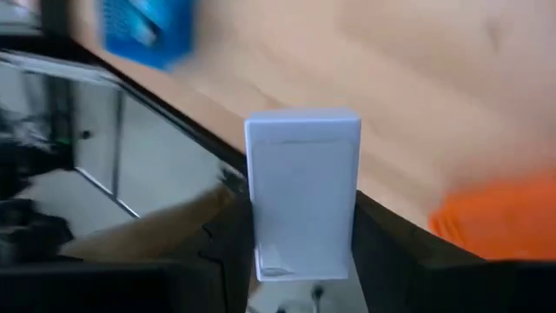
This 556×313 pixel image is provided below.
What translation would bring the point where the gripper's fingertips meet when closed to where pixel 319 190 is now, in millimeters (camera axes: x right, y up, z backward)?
(3, 7, 20)

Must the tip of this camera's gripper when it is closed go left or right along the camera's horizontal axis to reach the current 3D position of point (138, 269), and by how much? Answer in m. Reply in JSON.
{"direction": "left", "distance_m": 0.028}

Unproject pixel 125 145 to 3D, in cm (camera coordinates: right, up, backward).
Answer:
(-28.3, 1.7, -52.5)

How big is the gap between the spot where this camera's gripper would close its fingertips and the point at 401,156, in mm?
225

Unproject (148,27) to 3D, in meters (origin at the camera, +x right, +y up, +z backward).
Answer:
(-0.164, 0.163, -0.359)

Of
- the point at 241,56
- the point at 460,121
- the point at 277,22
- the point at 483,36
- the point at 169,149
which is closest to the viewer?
the point at 483,36

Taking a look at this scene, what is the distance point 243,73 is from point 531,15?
10.84 inches

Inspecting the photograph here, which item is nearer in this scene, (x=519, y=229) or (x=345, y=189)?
(x=345, y=189)

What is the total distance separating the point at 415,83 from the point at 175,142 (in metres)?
0.355

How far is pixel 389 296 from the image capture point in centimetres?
7.1

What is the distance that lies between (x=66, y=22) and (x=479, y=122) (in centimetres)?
61.0

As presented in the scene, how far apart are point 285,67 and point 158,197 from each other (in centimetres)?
36.4

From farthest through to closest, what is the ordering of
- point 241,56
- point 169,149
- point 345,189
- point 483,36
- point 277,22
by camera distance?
point 169,149, point 241,56, point 277,22, point 483,36, point 345,189

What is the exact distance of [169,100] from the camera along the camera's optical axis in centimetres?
43.3

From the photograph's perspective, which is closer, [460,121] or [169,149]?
[460,121]

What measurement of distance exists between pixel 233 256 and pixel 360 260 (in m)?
0.043

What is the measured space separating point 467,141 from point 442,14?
117 millimetres

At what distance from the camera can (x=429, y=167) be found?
0.288 metres

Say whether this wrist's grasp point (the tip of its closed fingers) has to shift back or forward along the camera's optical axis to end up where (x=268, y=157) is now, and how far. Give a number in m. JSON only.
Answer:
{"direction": "back", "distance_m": 0.023}

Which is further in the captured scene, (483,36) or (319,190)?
(483,36)

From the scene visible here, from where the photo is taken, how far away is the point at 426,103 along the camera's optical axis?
270 millimetres

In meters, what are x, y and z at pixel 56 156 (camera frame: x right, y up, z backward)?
(-0.470, -0.005, -0.595)

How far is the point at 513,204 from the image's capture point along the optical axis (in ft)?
0.822

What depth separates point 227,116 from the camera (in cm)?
39.1

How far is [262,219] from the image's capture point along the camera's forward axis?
93 mm

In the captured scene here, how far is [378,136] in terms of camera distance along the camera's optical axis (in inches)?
11.89

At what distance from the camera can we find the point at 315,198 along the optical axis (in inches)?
3.55
